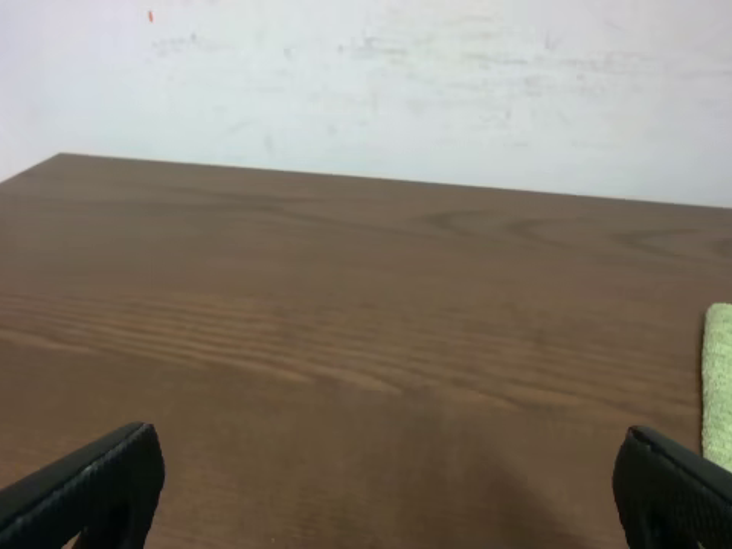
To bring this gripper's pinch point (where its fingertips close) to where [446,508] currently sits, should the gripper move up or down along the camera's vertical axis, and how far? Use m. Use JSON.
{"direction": "down", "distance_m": 0.090}

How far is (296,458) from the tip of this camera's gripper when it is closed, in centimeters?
20.9

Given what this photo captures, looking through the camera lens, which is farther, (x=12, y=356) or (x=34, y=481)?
(x=12, y=356)

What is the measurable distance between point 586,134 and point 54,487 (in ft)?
2.045

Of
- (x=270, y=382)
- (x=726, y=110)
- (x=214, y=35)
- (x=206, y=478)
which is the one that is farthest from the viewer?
(x=214, y=35)

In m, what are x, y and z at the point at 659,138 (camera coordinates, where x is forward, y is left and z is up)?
(0.561, -0.342, 0.159)

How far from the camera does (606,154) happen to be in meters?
0.582

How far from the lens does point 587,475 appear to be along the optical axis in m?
0.275

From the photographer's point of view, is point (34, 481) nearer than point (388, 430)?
Yes

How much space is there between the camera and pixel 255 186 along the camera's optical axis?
1.994 feet

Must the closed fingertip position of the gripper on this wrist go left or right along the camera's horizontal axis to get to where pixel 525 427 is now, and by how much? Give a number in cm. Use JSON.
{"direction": "right", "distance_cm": 9.6}

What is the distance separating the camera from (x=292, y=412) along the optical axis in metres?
0.315

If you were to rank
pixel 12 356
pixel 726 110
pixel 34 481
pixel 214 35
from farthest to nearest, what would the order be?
1. pixel 214 35
2. pixel 726 110
3. pixel 12 356
4. pixel 34 481

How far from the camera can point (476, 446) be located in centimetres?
29.3

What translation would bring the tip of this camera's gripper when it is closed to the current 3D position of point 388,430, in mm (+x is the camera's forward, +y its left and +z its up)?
(208, -11, -62)

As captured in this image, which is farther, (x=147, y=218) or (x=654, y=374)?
(x=147, y=218)

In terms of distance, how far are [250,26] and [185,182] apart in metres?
0.202

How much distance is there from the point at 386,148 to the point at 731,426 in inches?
18.36

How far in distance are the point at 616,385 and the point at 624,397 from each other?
0.011m

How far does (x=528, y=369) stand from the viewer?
13.59 inches

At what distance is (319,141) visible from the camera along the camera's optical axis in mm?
644

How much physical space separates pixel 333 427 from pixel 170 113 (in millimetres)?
529

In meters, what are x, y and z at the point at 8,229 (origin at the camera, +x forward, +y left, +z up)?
(0.515, 0.364, 0.046)

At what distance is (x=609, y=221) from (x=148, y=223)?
0.496 m

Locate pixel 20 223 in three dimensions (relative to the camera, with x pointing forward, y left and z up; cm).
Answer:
(52.4, 35.8, 5.3)

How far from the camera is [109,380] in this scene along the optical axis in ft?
1.111

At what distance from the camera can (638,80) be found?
0.539 meters
